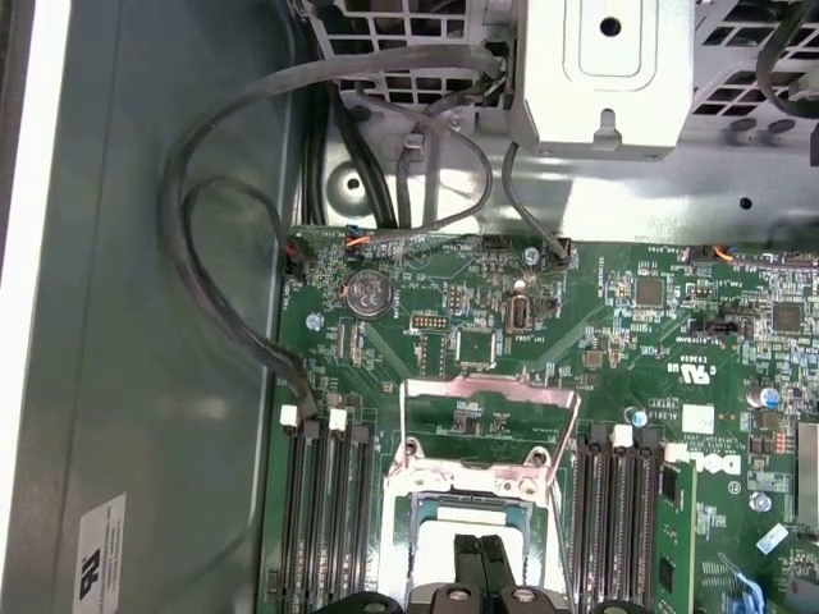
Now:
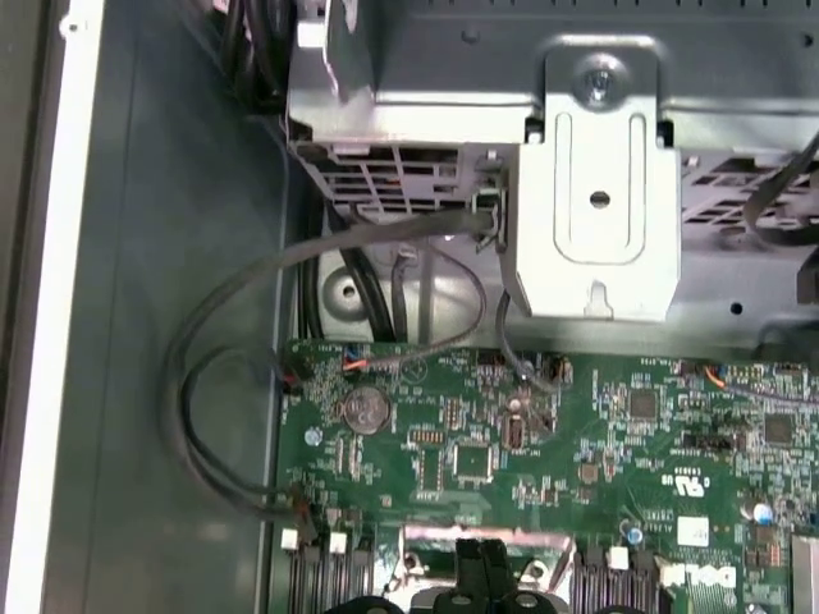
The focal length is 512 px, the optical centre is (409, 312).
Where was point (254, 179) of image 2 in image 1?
[259, 44]
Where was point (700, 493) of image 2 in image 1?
[706, 380]
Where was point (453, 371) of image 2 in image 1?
[457, 257]
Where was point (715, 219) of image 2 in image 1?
[727, 106]
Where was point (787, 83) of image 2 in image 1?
out of view
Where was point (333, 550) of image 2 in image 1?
[333, 427]
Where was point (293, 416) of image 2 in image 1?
[295, 301]
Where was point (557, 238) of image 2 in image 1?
[566, 64]
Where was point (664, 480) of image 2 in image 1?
[670, 368]
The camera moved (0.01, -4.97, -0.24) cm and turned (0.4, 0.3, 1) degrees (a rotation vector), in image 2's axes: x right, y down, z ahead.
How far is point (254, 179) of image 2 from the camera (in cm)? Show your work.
Match in image 1: (259, 44)
Lens distortion: small
Without the rotation = (259, 44) rotated by (-0.4, -0.3, -1) degrees = (252, 51)
Parallax in y = 51 - 179 = -128 px
Pixels from centre = 51 - 312 = -261 px
Depth = (focal length × move down - pixels from centre × move ahead) / parallax = (512 × (-4.97) - (-261) × (-0.24)) / (-128) = (-2544.64 - 62.64) / (-128) = -2607.28 / (-128) = 20.4 cm
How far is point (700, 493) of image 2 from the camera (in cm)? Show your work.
Match in image 1: (706, 380)
Lens distortion: small
Without the rotation = (706, 380) rotated by (-0.4, -0.3, -1) degrees = (704, 378)
Parallax in y = 378 - 493 = -115 px
Pixels from centre = 378 - 312 = 66 px
Depth = (focal length × move down - pixels from centre × move ahead) / parallax = (512 × (-4.97) - 66 × (-0.24)) / (-115) = (-2544.64 - (-15.84)) / (-115) = -2528.8 / (-115) = 22.0 cm
